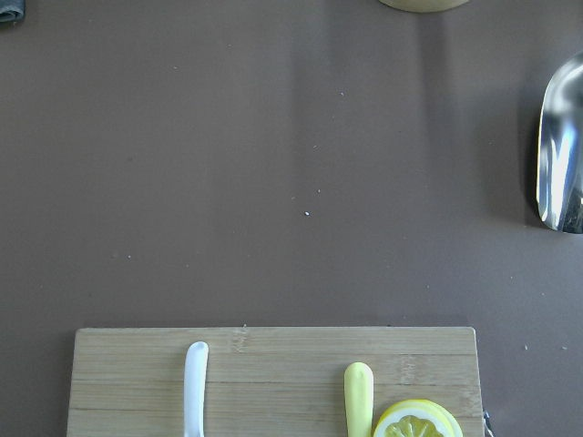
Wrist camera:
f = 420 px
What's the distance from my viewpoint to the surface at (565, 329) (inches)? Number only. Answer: 13.2
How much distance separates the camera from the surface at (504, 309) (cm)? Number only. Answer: 34.2
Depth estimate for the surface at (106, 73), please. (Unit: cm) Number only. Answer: 43.0
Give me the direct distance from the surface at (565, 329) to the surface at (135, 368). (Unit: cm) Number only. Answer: 34.9
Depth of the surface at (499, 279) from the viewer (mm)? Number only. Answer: 347
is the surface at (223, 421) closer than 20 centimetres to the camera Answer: no
